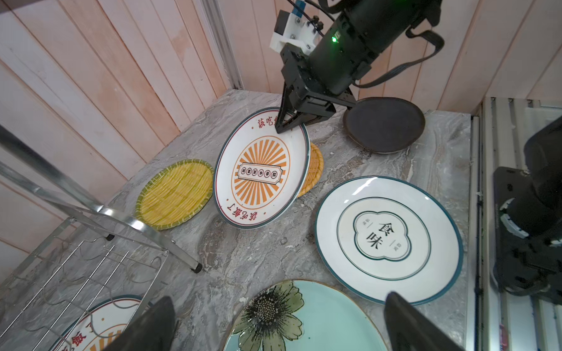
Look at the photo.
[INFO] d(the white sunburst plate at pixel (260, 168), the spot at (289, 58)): 14.4 centimeters
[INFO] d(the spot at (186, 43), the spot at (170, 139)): 26.5 centimeters
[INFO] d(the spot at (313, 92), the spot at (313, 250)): 22.5 centimeters
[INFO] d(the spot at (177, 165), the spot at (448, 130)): 60.6 centimeters
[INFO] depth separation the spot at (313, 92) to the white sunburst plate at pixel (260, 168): 9.7 centimeters
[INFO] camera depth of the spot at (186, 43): 62.9 centimeters
